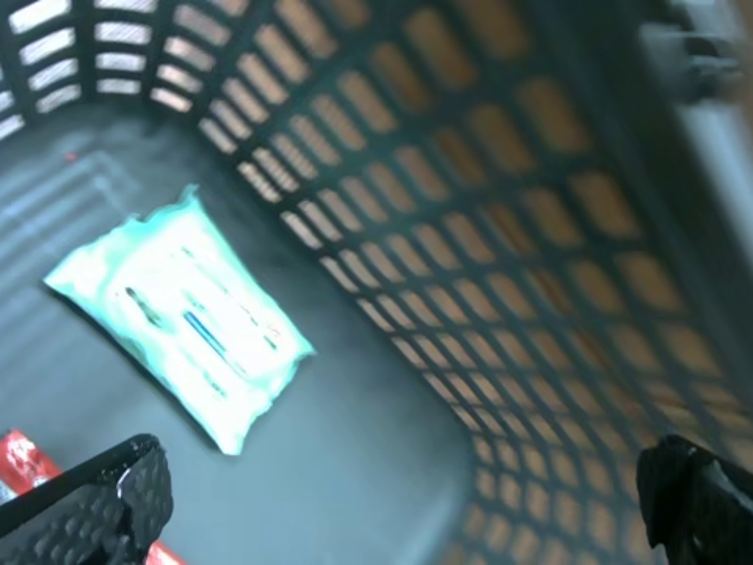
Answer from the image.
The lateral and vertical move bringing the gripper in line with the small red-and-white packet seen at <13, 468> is 19 centimeters left and 11 centimeters down.
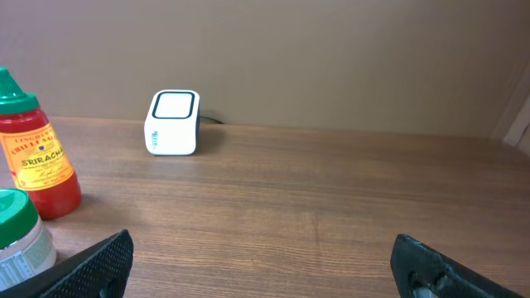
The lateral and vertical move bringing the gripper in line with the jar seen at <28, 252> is 22 centimeters left and 12 centimeters down.
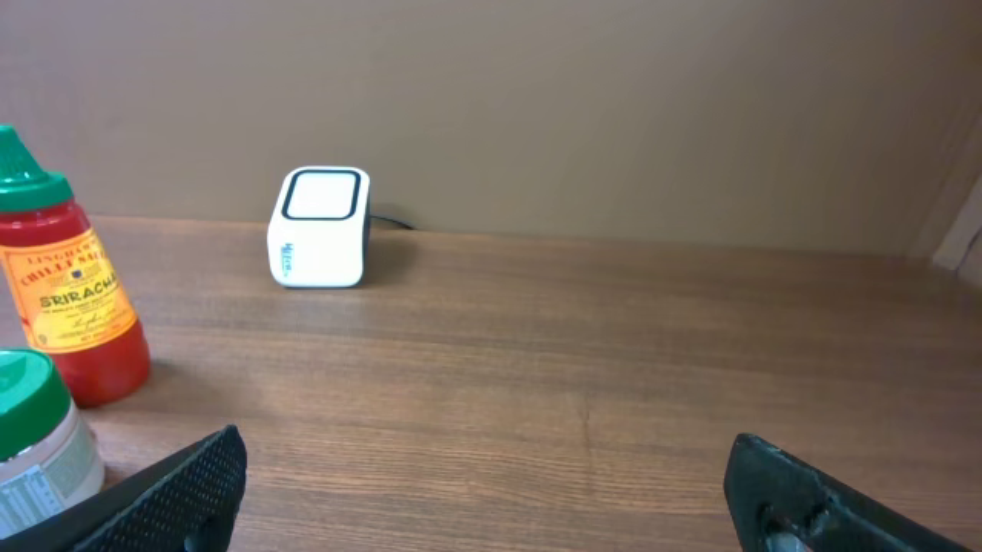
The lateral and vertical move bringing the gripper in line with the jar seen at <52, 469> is 22 centimeters left and 12 centimeters down.
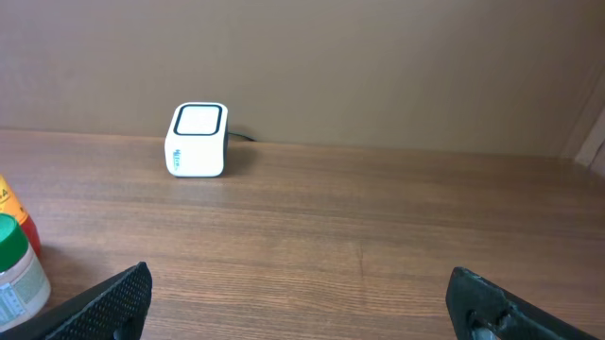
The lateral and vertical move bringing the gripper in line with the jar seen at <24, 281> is 22 centimeters left and 11 centimeters down.
